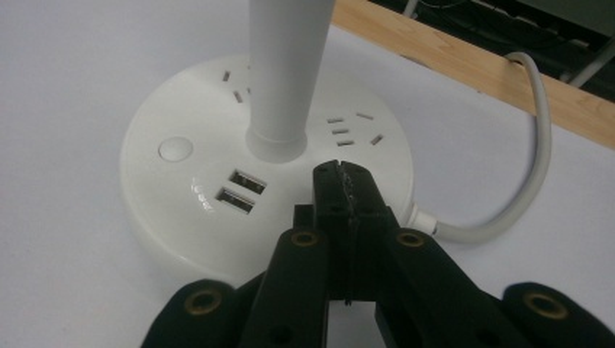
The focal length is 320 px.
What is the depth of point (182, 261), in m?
0.097
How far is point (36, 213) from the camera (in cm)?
12.5
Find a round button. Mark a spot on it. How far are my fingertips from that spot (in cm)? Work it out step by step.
Where the fingertips would meet: at (331, 198), depth ≈ 11.2 cm
Round button: at (173, 150), depth ≈ 11.6 cm
Ahead = object depth - fingertip depth = 11.6 - 11.2 = 0.4 cm
Right of the fingertips ≈ -5.8 cm
Down from the fingertips ≈ -1.7 cm
Total distance = √(ahead² + right² + down²) = √(0.4² + (-5.8)² + (-1.7)²) = 6.1 cm
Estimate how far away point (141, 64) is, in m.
0.181
